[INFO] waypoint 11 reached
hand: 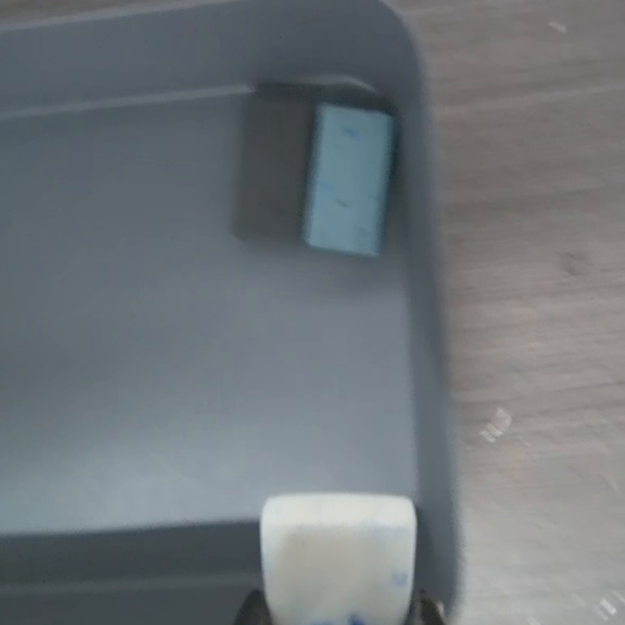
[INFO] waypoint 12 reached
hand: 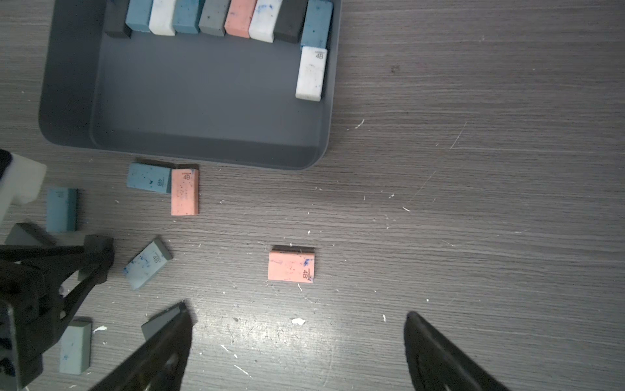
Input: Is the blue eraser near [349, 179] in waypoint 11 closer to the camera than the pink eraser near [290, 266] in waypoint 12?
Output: yes
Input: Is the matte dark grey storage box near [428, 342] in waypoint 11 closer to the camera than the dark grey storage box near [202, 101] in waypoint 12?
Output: yes
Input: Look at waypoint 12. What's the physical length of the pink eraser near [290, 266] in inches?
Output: 1.7
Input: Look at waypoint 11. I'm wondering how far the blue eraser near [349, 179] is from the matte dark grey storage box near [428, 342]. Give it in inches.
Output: 2.3
